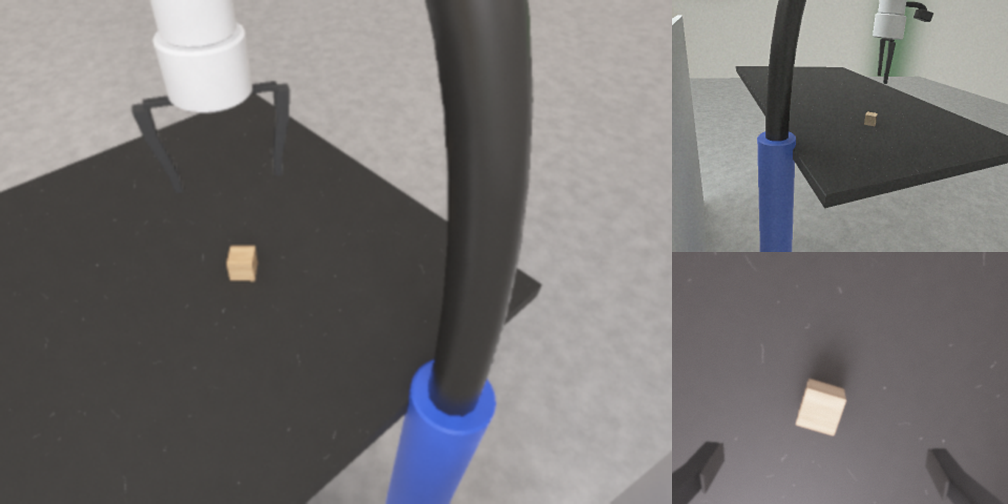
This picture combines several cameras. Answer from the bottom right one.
**Question:** What depth does the camera see the block seen at [821, 406] at? Tell me briefly.
**Answer:** Around 29 centimeters.

**Question:** What distance separates the spot at [841, 282] from the camera? Tell me briefly.
**Answer:** Roughly 30 centimeters.

**Question:** Figure out the depth difference between the spot at [841, 454] and the closer spot at [728, 257]
Tell me briefly.
**Answer:** I'd say 5 centimeters.

**Question:** So how far away from us is the spot at [914, 428] in this picture? Tell me briefly.
**Answer:** Roughly 33 centimeters.

**Question:** Need depth of the spot at [772, 322] from the camera. Tell me briefly.
**Answer:** Looks like 30 centimeters.

**Question:** What is the distance between the block seen at [821, 406] and the spot at [841, 454], measured point to point? Tell me briefly.
**Answer:** About 7 centimeters apart.

